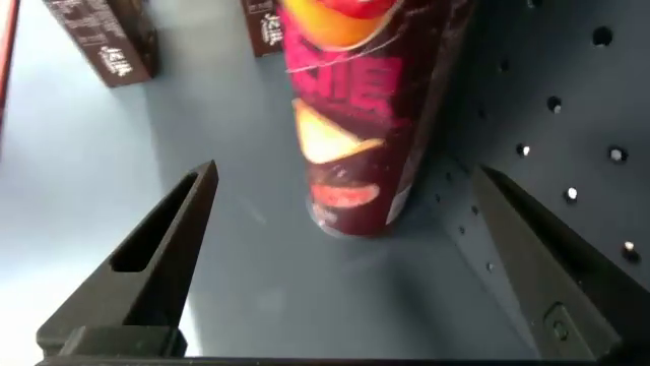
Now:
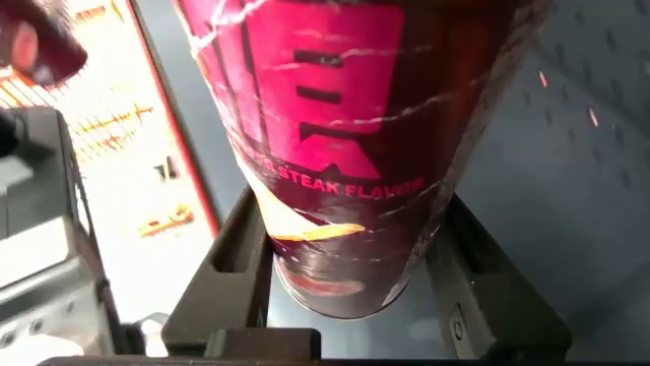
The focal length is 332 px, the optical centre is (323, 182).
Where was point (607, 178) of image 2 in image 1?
[504, 302]
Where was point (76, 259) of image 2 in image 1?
out of view
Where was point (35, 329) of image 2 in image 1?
out of view
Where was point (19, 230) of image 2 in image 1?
out of view
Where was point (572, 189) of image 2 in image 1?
[452, 315]
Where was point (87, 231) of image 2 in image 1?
out of view
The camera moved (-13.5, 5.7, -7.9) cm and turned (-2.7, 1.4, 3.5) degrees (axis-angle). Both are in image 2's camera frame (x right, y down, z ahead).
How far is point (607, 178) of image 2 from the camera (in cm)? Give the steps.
Same point in image 1: (504, 302)
Lens distortion: small
Without the rotation = (504, 302) rotated by (2.7, -1.4, -3.5) degrees = (497, 273)
Disparity in x = 497 - 607 = -110 px
Pixels from centre = 497 - 323 = 174 px
Depth = (focal length * move right - pixels from centre * move ahead) / disparity = (332 * (-13.5) - 174 * (-7.9)) / (-110) = (-4482 - (-1374.6)) / (-110) = -3107.4 / (-110) = 28.2 cm
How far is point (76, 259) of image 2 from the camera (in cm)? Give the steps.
Same point in image 1: out of view, so can't triangulate
Depth: about 33.9 cm
